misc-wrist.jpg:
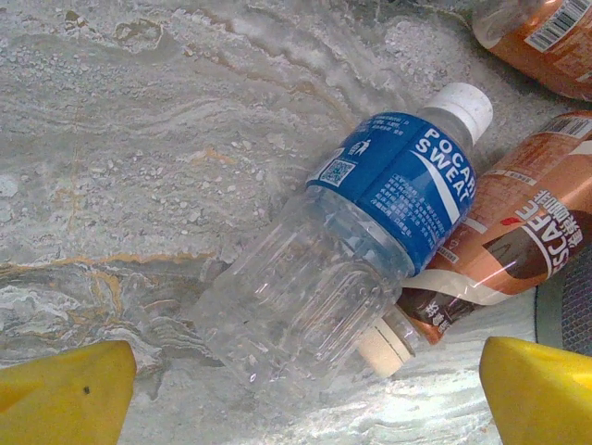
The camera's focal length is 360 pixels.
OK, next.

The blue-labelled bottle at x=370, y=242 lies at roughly 13.7 centimetres from the camera.
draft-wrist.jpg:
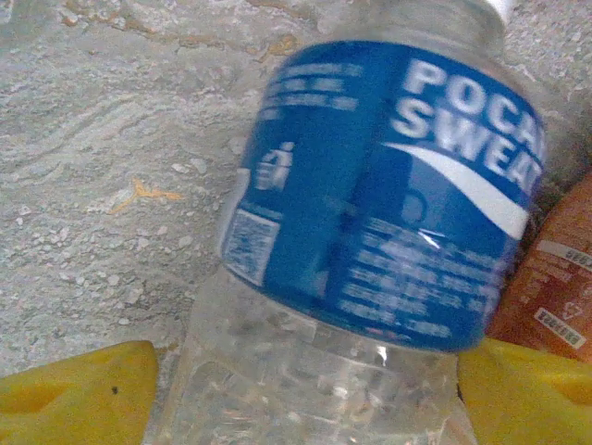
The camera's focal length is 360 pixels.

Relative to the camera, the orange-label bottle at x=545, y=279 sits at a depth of 10.1 centimetres.
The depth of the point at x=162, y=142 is 11.0 centimetres.
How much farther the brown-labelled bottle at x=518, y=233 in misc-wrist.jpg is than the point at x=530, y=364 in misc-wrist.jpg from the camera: 8.4 centimetres.
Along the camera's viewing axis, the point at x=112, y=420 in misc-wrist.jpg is 8.4 centimetres out.
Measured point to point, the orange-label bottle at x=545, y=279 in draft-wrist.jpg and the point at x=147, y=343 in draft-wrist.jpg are 10.9 centimetres apart.
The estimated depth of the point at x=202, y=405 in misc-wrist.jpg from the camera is 17.3 centimetres.
